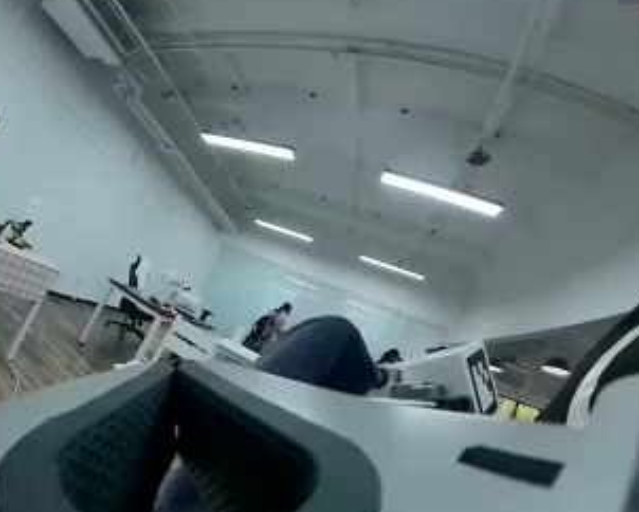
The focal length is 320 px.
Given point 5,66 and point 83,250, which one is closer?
point 5,66

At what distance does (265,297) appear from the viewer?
6260 mm

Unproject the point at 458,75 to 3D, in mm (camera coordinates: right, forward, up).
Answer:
(1365, 2811, 1541)

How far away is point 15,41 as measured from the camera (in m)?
1.635

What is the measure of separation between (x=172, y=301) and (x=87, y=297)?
180.0 cm

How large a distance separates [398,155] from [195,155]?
3.093 meters

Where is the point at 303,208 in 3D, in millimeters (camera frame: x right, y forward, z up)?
(-294, 6612, 953)

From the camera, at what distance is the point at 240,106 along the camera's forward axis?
4047 mm

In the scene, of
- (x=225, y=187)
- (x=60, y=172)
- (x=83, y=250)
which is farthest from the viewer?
(x=225, y=187)

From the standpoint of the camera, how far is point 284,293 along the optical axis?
6.299 m

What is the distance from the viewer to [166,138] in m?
3.670

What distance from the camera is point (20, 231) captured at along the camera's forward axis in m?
1.409

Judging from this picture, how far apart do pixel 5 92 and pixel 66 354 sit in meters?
2.652

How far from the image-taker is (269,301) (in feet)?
20.505

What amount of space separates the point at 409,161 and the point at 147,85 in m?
3.511

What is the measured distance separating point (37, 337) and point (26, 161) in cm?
188.5

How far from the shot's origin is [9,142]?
1957mm

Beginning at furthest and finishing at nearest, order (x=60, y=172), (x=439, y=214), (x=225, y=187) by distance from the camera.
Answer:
(x=225, y=187)
(x=439, y=214)
(x=60, y=172)

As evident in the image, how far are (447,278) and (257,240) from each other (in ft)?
12.620

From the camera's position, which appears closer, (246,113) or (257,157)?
(246,113)

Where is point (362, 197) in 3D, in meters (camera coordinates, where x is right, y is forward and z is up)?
(0.748, 5.650, 0.959)

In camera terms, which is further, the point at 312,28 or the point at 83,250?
the point at 83,250

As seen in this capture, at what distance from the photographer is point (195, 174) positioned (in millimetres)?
4658
